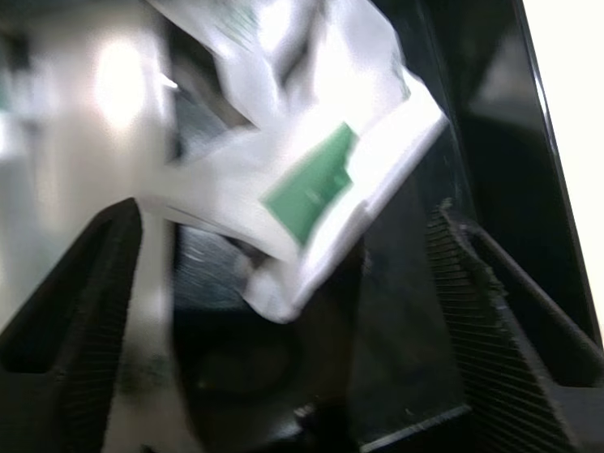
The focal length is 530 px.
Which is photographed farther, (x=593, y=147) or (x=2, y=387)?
(x=593, y=147)

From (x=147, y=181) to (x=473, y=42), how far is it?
10.8 cm

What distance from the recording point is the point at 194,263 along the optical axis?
0.168m

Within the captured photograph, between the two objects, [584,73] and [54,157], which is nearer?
[54,157]

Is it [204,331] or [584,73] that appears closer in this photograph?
[204,331]

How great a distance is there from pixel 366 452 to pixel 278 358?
47 mm

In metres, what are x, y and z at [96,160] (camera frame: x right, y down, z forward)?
(-0.060, -0.020, 0.149)

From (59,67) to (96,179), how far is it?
0.033m

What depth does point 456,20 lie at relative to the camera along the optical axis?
173 millimetres

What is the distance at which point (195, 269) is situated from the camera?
6.64 inches

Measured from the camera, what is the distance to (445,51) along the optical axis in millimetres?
182

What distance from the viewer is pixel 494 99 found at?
16.9 centimetres

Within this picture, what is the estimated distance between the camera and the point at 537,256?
17.2cm

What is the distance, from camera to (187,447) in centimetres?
16.8

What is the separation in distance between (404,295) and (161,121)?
10.2cm

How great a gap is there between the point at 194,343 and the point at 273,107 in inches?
3.15

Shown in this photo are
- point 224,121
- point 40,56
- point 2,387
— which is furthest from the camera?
point 224,121

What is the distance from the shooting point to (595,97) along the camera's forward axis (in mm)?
221

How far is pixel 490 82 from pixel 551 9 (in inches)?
2.93

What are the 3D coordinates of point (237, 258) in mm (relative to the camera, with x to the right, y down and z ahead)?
(-22, 11, 171)

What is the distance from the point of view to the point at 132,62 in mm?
149

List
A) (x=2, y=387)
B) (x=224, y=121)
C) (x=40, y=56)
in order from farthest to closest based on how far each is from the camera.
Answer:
1. (x=224, y=121)
2. (x=40, y=56)
3. (x=2, y=387)

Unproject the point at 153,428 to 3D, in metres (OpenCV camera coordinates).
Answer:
(-0.048, 0.065, 0.162)
